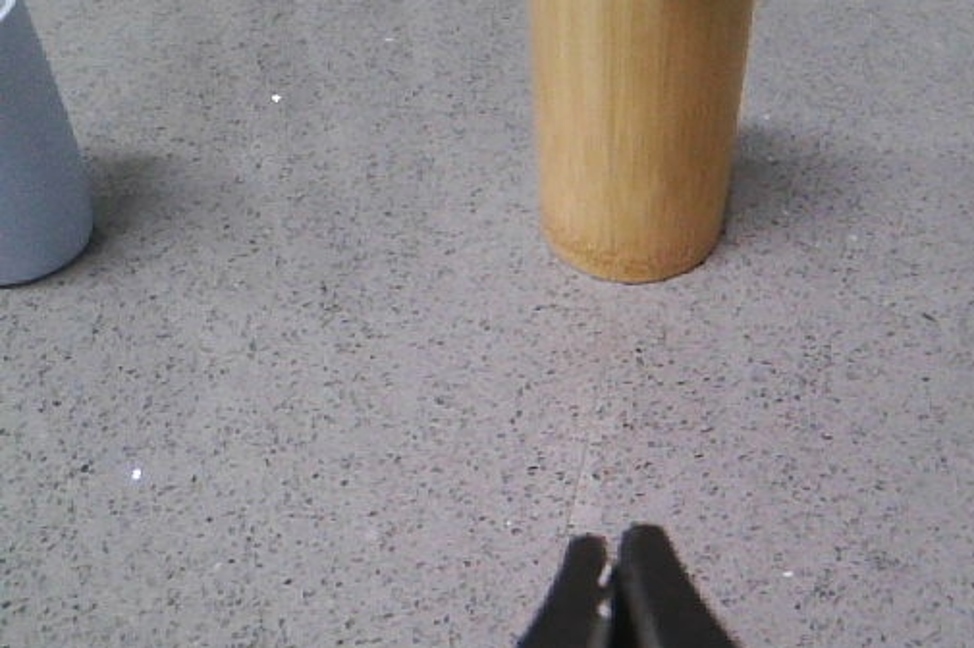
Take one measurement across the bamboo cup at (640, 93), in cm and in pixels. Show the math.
Actual size ≈ 7.6 cm
Opposite edges: (533, 93), (741, 93)
Size in the image = 741 - 533 = 208 px
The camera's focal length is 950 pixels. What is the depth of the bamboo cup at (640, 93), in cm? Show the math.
Distance from the camera = focal length · actual size / size in the image = 950 · 7.6 / 208 = 34.7 cm
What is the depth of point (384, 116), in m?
0.464
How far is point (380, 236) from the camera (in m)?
0.404
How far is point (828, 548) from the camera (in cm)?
30.6
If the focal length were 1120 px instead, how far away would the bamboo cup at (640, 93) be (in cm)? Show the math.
Distance from the camera = focal length · actual size / size in the image = 1120 · 7.6 / 208 = 40.9 cm
